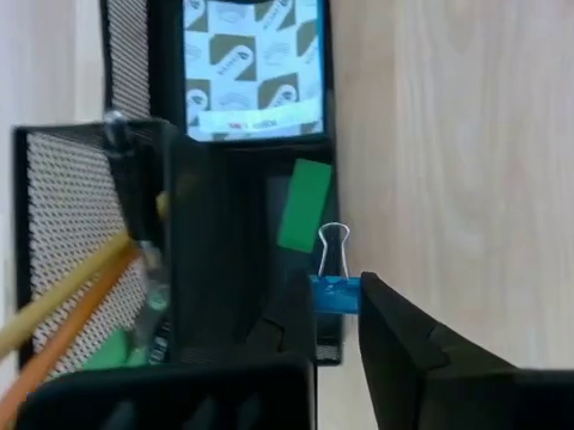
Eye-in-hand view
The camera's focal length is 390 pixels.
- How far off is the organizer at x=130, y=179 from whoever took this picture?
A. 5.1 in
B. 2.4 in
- A
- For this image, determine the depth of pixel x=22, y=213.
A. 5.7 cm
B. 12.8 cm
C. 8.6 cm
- B
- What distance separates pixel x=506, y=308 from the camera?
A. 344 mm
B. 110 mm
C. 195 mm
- C
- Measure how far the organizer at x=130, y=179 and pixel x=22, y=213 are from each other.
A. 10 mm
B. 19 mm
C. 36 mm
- C
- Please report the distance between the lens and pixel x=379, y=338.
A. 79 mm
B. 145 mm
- A
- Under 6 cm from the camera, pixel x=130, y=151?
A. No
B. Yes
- A
